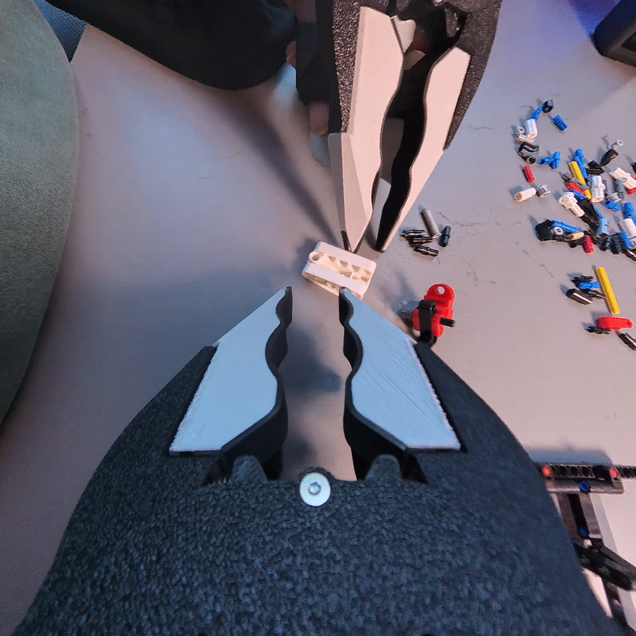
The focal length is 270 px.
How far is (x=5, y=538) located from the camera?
0.111 meters

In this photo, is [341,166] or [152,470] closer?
[152,470]

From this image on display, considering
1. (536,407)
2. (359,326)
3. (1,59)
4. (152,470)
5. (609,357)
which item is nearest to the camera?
(152,470)

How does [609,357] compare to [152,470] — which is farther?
[609,357]

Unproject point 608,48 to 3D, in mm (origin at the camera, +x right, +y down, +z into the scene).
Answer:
(332, -309, 306)

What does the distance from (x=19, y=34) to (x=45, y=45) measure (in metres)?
0.015

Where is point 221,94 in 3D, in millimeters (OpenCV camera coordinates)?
(-69, -160, 191)

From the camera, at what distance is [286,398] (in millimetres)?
148

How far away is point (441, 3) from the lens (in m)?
0.113

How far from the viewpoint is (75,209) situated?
5.94 inches

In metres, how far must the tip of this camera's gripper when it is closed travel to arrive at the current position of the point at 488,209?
0.168

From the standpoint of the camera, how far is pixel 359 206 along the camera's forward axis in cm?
14.7

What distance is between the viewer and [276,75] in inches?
8.11

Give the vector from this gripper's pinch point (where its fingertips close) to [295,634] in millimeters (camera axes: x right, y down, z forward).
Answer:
(-3, 58, -116)

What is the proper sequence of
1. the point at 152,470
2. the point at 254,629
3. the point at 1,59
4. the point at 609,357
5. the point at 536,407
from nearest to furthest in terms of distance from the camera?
the point at 254,629 → the point at 152,470 → the point at 1,59 → the point at 536,407 → the point at 609,357

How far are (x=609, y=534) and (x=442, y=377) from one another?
0.180 meters

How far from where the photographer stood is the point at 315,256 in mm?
166

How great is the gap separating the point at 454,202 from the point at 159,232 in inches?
8.36

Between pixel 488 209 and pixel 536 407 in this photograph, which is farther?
pixel 488 209

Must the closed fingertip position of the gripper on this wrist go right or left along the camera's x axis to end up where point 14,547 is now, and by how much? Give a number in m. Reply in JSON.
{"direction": "left", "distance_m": 0.126}

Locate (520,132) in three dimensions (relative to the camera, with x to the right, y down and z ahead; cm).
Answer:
(18.4, -16.8, 24.3)

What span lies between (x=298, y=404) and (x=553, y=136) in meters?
0.341

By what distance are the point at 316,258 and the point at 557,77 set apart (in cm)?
35.6

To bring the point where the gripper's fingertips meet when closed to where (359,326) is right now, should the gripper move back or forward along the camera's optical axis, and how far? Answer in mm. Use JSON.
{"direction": "back", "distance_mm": 48}

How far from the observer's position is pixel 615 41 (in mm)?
299

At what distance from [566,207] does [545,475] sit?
8.74 inches

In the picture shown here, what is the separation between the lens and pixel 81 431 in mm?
126
